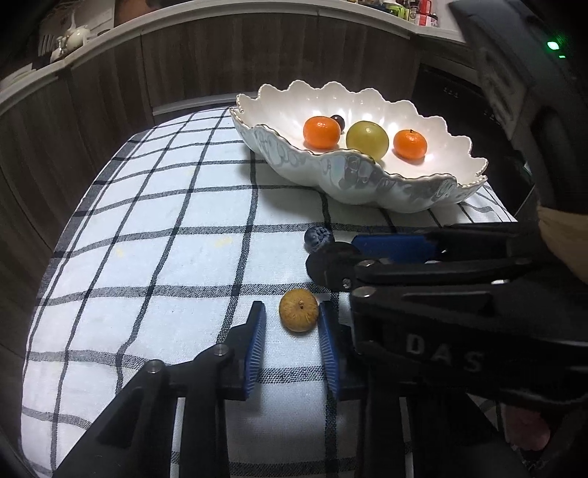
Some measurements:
1. For the checked cloth at (186, 229) to end up at the blueberry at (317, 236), does it shift right or left? Answer in JSON.
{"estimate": "right"}
2. Is the measured width of the tan round fruit at (298, 307) above 0.3 inches? Answer in JSON.
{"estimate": true}
3. From the green fruit at (366, 136), which vertical direction in the image leads to the checked cloth at (186, 229)? Say up or down. Answer in JSON.
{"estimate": "down"}
4. Considering the location of the tan round fruit at (298, 307), what displacement along the camera's left/right, up/down and forward/back would the green fruit at (366, 136) need to reach it? Report lengths in inches. Positive means right and down and forward. Answer in JSON.
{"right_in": -2.8, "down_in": 5.6, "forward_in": -3.6}
5. To end up at the checked cloth at (186, 229), should the white scalloped bowl at (362, 176) be nudged left or right? Answer in JSON.
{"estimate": "left"}
